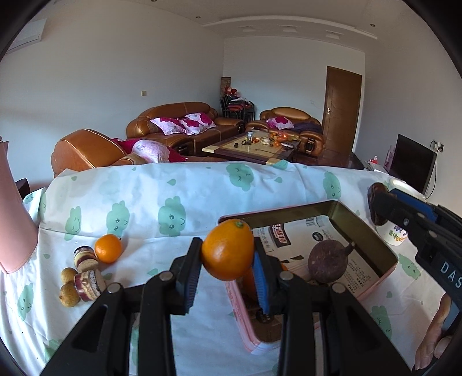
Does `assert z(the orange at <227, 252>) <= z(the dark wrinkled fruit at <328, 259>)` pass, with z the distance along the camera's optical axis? yes
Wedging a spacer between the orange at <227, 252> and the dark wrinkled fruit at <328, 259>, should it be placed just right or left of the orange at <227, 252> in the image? right
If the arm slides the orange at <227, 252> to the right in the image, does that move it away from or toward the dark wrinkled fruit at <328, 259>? toward
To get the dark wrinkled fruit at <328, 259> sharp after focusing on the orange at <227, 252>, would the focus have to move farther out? yes
